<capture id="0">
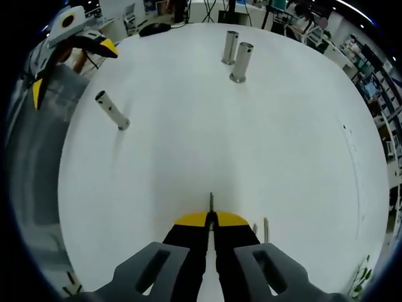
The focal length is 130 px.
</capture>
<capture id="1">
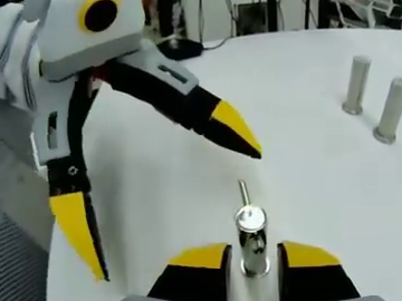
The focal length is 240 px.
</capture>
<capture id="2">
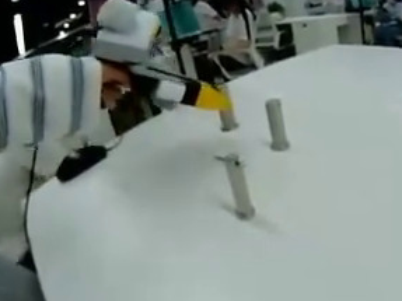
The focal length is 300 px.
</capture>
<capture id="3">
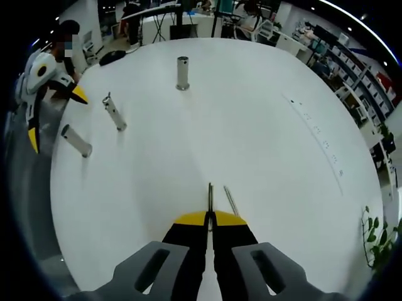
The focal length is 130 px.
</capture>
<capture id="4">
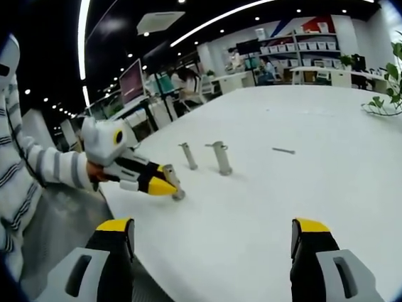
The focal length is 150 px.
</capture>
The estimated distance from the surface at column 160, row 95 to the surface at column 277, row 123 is 1915 millimeters.
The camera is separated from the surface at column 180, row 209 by 242 millimeters.
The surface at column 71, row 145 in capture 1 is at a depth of 123 millimeters.
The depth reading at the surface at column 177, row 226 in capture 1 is 167 millimeters.
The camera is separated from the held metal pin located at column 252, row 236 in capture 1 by 92 millimeters.
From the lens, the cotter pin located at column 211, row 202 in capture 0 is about 123 millimeters away.
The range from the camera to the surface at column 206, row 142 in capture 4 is 438 millimeters.
